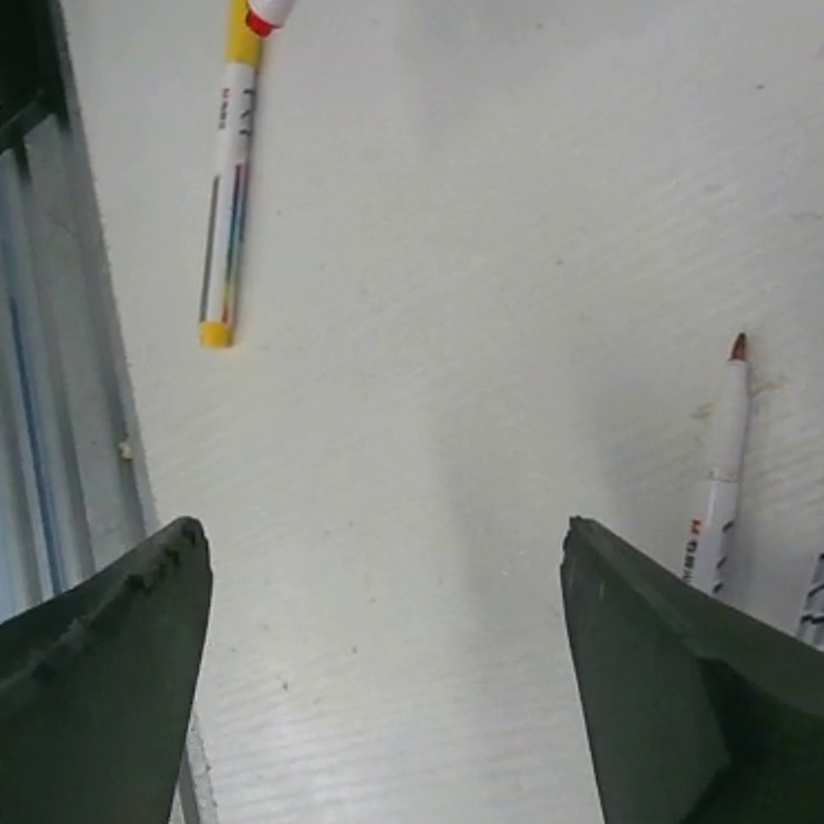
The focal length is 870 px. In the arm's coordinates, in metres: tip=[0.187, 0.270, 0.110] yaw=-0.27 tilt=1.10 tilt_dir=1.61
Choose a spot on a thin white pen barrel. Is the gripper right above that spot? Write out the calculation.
Thin white pen barrel: pixel (238, 98)
Going straight down, the gripper lands at: (572, 541)
Offset right in the image ≈ -0.114 m
Offset up in the image ≈ 0.154 m
Image right, in the arm's axes = (cos(yaw), sin(yaw)) = (cos(-0.27), sin(-0.27)) = (0.964, -0.267)
Image up, in the arm's axes = (-sin(yaw), cos(yaw)) = (0.267, 0.964)
Move = offset right × image right + offset up × image up = -0.114 × (0.964, -0.267) + 0.154 × (0.267, 0.964) = (-0.069, 0.179) m
Goal = tip + move = (0.187, 0.270) + (-0.069, 0.179) = (0.118, 0.449) m
Distance to move = √((-0.069)² + 0.179²) = 0.192 m
Lined up (within 0.02 m)? 0.192 ≥ 0.02, so no
